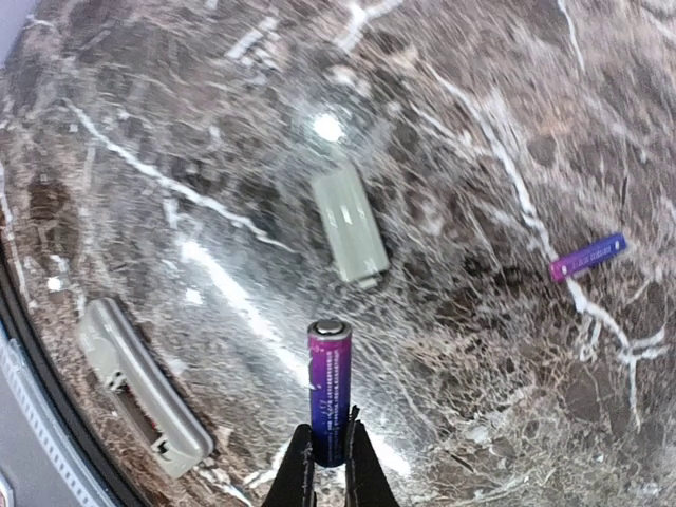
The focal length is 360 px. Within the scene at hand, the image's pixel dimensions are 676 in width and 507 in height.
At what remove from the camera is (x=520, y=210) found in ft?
0.507

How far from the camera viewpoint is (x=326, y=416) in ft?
0.271

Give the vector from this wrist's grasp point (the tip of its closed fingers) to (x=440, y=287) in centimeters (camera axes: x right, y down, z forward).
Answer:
(5.3, -3.6, 7.3)

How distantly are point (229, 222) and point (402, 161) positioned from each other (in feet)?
0.329

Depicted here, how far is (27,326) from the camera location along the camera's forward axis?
10.74 inches

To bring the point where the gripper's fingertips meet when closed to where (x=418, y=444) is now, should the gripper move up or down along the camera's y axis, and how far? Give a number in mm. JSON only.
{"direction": "down", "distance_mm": 47}

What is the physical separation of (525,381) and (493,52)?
0.554 ft

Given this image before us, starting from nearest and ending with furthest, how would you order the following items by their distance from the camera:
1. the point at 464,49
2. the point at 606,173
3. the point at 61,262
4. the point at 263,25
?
the point at 606,173 < the point at 464,49 < the point at 263,25 < the point at 61,262

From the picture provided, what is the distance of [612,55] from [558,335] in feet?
0.510

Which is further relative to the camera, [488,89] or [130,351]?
[130,351]

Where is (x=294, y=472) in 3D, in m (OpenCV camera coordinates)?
(-0.007, 0.047, 0.067)

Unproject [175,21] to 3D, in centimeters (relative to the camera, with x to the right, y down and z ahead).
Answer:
(-11.4, -17.4, 21.6)

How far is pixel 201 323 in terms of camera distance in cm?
20.5

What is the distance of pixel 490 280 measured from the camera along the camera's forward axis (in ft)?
0.522

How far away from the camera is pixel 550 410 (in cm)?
14.8

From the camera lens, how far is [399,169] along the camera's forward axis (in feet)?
0.563

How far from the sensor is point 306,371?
0.609 feet

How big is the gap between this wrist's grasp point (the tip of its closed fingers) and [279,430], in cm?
11.3

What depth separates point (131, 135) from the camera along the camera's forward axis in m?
0.224

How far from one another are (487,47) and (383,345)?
16.5 cm

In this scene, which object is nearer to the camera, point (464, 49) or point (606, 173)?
point (606, 173)

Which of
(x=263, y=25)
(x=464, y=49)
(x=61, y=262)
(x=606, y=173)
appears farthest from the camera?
(x=61, y=262)

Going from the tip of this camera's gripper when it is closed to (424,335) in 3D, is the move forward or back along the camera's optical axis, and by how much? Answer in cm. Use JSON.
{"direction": "forward", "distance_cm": 7.5}

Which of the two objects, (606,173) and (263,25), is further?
(263,25)

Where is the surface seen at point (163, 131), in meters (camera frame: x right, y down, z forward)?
(-0.110, -0.082, 0.215)

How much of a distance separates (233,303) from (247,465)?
0.105 meters

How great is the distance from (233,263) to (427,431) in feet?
0.454
